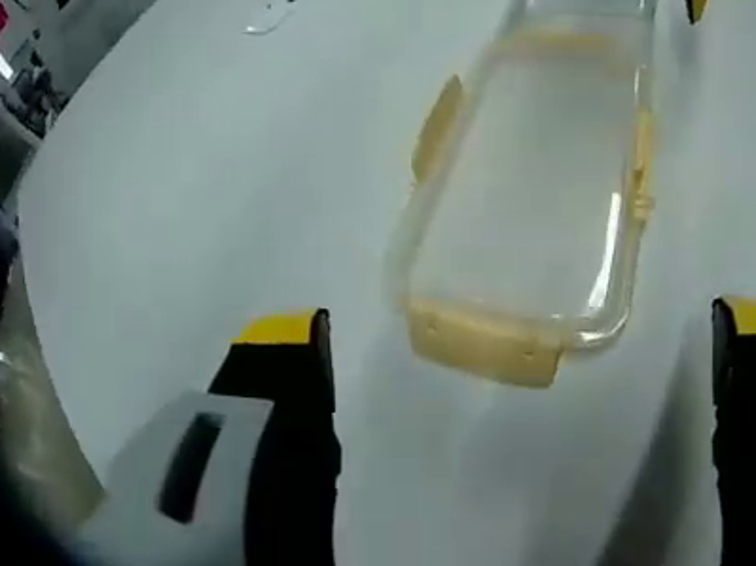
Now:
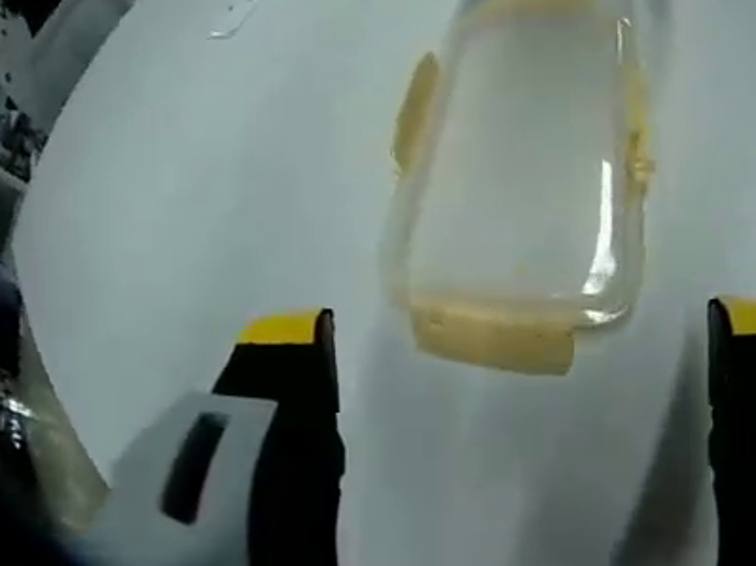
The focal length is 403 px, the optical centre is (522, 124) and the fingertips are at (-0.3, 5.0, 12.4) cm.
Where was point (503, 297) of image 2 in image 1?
[502, 312]
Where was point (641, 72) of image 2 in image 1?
[653, 116]
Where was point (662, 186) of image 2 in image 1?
[669, 219]
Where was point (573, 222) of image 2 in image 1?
[576, 248]
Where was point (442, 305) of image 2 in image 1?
[438, 311]
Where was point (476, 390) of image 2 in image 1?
[470, 401]
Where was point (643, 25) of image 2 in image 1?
[663, 70]
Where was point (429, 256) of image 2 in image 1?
[435, 266]
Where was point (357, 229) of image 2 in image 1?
[368, 234]
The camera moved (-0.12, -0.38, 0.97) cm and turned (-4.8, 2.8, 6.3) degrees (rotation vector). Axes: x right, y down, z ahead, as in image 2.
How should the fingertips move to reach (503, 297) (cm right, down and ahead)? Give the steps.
Same point in image 1: (502, 312)
Lens distortion: too large to triangulate
Depth ~ 15.3 cm
Right of the camera ~ -0.8 cm
Down from the camera ~ 7.0 cm
Offset = (right, down, depth) - fingertips = (-0.8, 7.0, 15.3) - (-0.3, 5.0, 12.4) = (-0.5, 2.0, 2.9) cm
Between the fingers? no
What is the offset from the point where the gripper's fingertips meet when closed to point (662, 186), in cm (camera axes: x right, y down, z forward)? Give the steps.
Same point in image 1: (669, 219)
Lens distortion: too large to triangulate
Depth ~ 17.1 cm
Right of the camera ~ 6.3 cm
Down from the camera ~ 2.8 cm
Offset = (right, down, depth) - fingertips = (6.3, 2.8, 17.1) - (-0.3, 5.0, 12.4) = (6.6, -2.2, 4.7) cm
Between the fingers? no
